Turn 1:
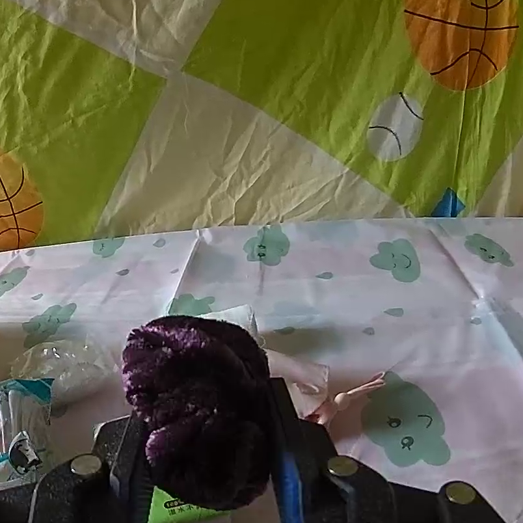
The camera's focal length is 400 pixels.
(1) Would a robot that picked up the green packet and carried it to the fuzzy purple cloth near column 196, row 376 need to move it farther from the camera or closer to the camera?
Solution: closer
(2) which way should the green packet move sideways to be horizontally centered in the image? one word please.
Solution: right
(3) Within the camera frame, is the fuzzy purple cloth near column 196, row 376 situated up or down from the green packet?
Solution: up
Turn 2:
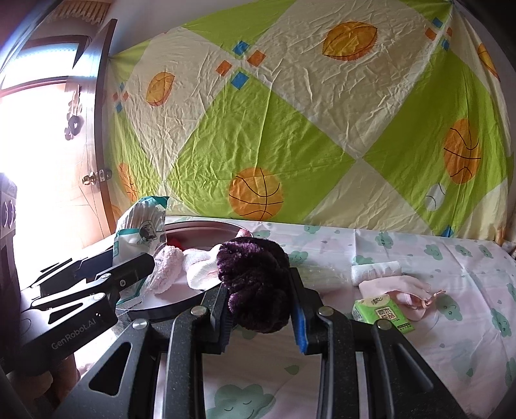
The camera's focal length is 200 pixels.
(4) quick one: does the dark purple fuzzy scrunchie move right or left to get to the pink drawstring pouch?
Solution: right
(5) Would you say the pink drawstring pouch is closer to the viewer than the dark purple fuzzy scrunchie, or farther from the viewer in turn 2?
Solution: farther
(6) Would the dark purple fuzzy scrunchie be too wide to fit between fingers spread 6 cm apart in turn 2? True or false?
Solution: false
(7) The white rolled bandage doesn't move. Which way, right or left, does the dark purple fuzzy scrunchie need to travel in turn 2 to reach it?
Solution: right
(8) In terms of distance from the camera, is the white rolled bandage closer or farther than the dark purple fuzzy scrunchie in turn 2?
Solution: farther
